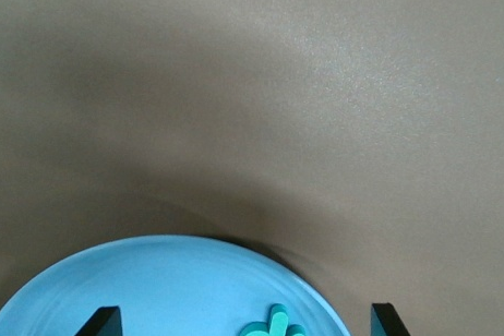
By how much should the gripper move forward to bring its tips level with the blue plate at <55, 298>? ~0.044 meters.
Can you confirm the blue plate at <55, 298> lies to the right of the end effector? No.
